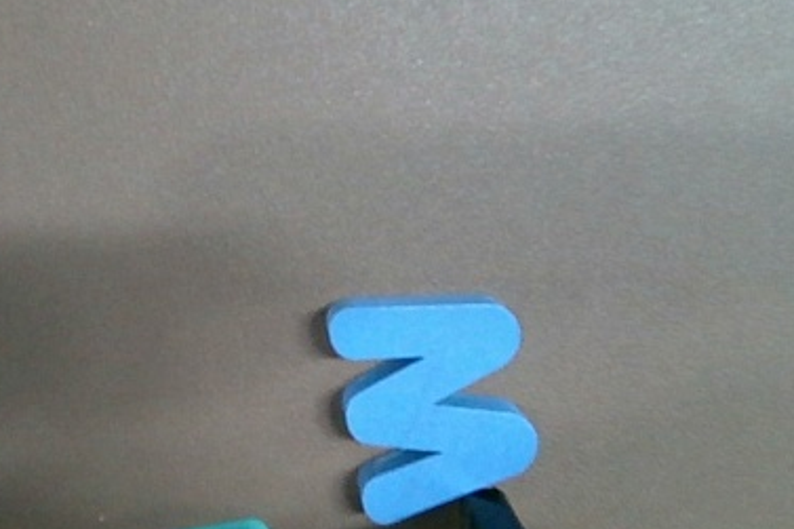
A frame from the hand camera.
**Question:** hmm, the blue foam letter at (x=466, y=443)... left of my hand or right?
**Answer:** Hmm, right.

